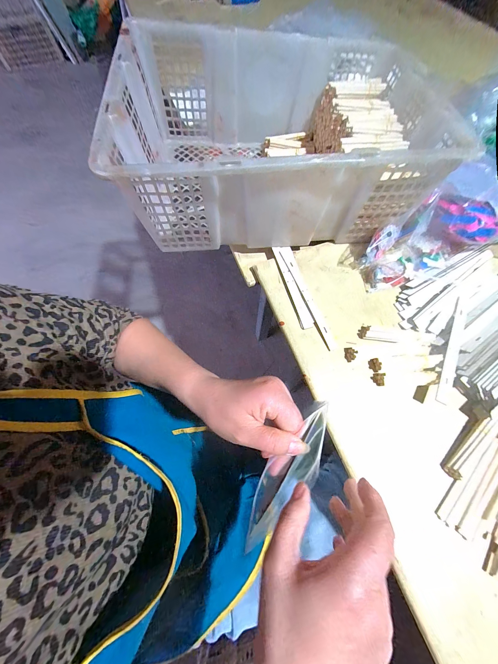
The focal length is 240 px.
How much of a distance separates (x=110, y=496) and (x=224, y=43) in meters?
0.67

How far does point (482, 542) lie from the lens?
0.911 ft

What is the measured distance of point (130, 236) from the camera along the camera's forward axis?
1335mm

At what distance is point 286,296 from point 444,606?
0.41m

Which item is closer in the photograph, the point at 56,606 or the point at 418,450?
the point at 56,606

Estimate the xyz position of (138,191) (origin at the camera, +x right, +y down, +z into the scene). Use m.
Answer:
(-0.139, -0.175, 0.299)

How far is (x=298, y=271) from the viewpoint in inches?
16.61

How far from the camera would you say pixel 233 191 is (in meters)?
0.32

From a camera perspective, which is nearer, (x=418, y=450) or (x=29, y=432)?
(x=29, y=432)

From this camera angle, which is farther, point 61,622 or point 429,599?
point 429,599

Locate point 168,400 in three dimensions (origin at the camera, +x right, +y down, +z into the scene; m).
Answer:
(-0.138, 0.118, 0.410)

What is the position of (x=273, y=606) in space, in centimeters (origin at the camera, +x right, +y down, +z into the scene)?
(1.6, 18.4, 16.0)

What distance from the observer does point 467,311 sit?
0.39 metres

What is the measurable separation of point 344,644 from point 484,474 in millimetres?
289

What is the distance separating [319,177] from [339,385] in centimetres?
28.5

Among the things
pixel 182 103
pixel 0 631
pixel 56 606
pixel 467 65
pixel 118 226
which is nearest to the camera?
pixel 0 631

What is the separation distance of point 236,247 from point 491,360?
1.416 ft

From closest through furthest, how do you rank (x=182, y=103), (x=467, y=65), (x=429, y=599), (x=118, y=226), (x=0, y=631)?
1. (x=0, y=631)
2. (x=429, y=599)
3. (x=182, y=103)
4. (x=467, y=65)
5. (x=118, y=226)

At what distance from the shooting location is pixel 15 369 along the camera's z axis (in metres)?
0.18

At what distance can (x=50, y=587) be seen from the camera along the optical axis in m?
0.15

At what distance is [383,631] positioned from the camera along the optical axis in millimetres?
149

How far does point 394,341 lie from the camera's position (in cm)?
36.6

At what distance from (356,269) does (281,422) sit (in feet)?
1.07
